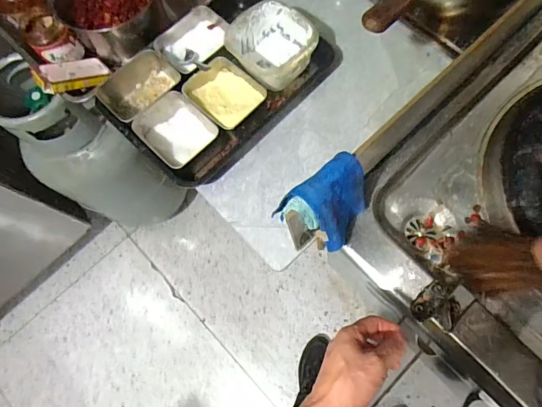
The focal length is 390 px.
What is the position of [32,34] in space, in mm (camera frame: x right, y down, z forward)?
(-434, -310, 782)

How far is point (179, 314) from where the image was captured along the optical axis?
4.545 ft

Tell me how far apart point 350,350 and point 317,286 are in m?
0.96

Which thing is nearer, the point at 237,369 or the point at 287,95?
the point at 287,95

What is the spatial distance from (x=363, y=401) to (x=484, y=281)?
0.792 ft

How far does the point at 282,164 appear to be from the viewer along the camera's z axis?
72.0cm

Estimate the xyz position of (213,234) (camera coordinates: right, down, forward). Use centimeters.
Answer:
(-20.1, 11.1, 146.5)

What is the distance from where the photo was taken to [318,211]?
1.557ft

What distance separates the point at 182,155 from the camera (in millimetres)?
726

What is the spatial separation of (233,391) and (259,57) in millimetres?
1028

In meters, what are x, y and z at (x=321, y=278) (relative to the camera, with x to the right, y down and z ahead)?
(0.177, 0.258, 1.350)

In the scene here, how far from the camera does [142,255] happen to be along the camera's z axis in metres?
1.49

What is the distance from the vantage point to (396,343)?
0.43m

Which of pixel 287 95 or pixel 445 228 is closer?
pixel 445 228

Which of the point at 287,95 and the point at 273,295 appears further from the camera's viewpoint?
the point at 273,295

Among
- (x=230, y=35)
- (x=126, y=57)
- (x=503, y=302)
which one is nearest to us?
(x=503, y=302)

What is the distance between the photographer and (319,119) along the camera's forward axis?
737 mm

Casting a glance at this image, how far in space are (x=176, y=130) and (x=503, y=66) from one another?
0.60 meters

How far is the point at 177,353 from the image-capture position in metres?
1.34

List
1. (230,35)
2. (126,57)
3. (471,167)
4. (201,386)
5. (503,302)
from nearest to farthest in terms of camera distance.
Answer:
(503,302)
(471,167)
(230,35)
(126,57)
(201,386)

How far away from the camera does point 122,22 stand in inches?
32.10

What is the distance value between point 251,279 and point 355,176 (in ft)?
3.13

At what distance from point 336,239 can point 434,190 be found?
21.6 cm
